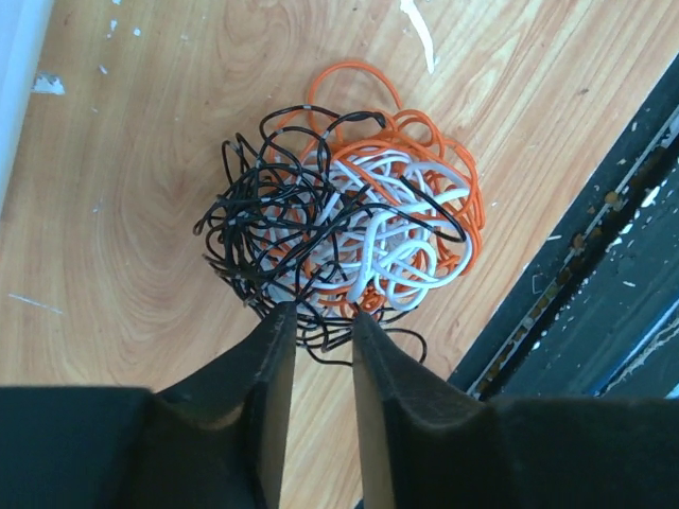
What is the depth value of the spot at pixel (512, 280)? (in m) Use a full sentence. Looking through the camera, the spot at pixel (512, 280) is about 0.240 m away.
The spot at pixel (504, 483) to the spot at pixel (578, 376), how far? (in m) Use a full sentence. The 3D distance between the spot at pixel (504, 483) and the spot at pixel (578, 376) comes to 0.287 m.
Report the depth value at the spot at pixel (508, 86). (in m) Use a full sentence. The spot at pixel (508, 86) has a depth from the camera of 0.192 m.
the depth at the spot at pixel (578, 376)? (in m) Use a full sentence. From the viewpoint of this photo, the spot at pixel (578, 376) is 0.282 m away.
